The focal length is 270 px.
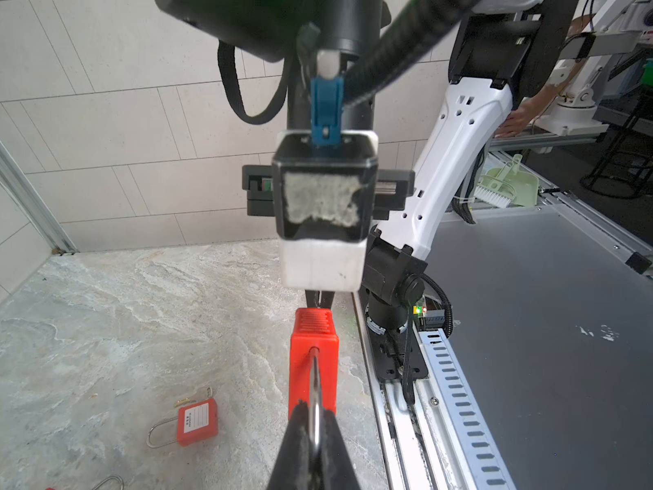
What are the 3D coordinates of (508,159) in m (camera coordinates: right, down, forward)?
(0.566, -0.248, 0.920)

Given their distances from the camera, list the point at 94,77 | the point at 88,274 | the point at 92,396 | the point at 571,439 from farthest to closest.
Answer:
the point at 88,274, the point at 94,77, the point at 92,396, the point at 571,439

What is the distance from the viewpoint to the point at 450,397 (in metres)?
0.366

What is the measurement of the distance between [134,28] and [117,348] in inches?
20.44

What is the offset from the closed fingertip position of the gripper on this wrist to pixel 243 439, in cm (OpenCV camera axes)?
(-9.8, 17.5, 23.9)

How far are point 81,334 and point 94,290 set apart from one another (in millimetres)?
112

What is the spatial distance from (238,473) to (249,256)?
38.6cm

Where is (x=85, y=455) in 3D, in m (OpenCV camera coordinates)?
(-0.308, 0.250, 0.313)

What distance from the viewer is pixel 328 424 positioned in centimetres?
7.8

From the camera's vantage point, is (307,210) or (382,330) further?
(382,330)

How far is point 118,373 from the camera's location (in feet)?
1.302

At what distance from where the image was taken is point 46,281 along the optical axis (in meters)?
0.556

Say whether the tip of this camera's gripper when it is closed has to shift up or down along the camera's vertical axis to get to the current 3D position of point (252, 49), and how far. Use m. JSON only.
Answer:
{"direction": "up", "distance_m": 0.143}

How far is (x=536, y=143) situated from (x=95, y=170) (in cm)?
131.0

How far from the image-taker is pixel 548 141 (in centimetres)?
100.9

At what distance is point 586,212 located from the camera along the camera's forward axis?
69.0 cm

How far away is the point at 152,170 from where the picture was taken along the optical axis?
60.7 cm

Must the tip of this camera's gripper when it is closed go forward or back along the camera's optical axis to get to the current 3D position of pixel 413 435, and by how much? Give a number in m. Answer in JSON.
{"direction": "forward", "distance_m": 0.244}

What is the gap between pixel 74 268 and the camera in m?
0.589

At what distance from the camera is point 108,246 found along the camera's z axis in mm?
700

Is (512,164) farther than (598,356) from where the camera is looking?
Yes

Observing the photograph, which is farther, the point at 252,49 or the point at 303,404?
the point at 252,49

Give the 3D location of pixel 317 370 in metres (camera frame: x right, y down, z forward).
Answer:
(-0.004, 0.043, 0.097)

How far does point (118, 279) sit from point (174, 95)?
37.7 cm

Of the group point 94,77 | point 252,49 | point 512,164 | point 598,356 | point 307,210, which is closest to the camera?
point 307,210

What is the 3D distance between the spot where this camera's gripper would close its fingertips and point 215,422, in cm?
31.9

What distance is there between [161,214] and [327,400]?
0.709m
